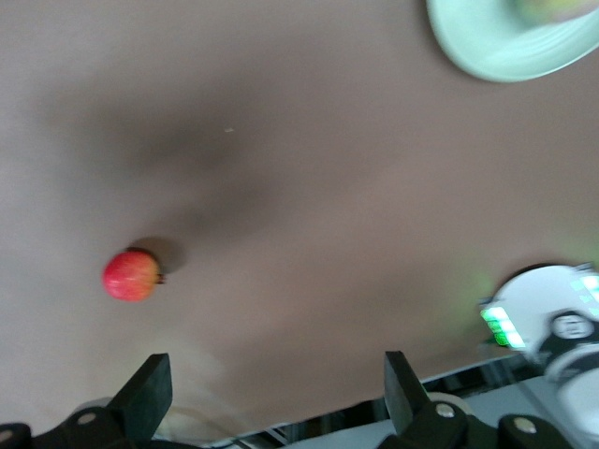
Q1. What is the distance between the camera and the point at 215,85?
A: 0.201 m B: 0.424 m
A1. B

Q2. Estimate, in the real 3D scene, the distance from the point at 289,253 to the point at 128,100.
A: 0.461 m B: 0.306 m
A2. B

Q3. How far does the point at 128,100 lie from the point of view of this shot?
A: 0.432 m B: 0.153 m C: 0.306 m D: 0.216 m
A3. A

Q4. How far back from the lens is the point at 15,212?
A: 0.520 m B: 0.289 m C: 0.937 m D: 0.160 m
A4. A

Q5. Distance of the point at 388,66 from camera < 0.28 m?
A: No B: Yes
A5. A

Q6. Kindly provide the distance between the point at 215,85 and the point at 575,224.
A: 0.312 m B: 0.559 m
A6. B

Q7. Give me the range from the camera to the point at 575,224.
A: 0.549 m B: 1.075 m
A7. A

